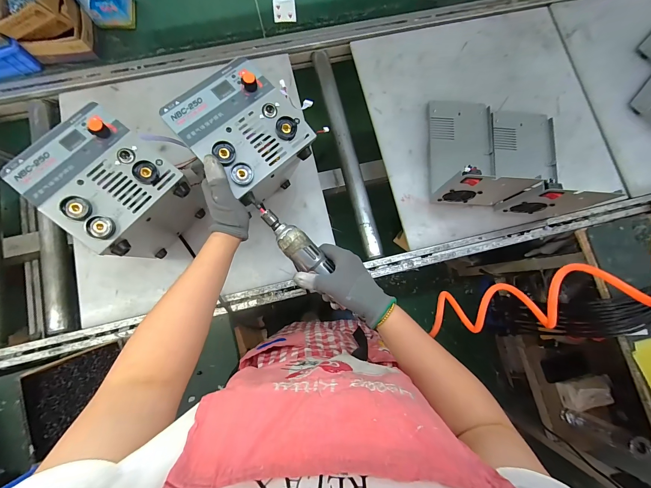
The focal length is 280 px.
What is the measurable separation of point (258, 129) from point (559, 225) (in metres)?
0.761

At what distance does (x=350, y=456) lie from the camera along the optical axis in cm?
20.4

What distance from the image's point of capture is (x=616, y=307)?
71.1cm

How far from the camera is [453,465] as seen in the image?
204 millimetres

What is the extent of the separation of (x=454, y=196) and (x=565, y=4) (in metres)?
0.684

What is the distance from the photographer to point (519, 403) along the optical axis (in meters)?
1.270

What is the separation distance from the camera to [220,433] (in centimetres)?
21.6

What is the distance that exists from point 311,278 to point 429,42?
0.787m

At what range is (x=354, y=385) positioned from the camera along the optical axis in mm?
274

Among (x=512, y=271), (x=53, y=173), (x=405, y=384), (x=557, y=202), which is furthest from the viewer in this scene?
(x=512, y=271)

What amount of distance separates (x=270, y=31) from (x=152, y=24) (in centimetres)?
30.8

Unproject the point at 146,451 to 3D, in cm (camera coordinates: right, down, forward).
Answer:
(-13.2, 15.3, 21.0)

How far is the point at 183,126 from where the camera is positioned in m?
0.399

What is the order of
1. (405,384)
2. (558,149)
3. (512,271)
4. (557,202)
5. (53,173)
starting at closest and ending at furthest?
(405,384)
(53,173)
(557,202)
(558,149)
(512,271)

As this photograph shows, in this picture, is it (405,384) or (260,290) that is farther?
(260,290)

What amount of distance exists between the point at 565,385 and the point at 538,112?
961 mm

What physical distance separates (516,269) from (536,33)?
28.54 inches

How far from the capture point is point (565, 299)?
916mm

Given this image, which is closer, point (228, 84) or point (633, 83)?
point (228, 84)

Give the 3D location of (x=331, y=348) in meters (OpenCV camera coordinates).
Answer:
(0.010, 0.179, 0.486)

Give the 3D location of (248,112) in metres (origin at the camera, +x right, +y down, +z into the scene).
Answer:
(-0.112, -0.191, 0.413)

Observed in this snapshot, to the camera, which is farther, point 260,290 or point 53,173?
point 260,290

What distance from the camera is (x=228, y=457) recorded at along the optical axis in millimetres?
200
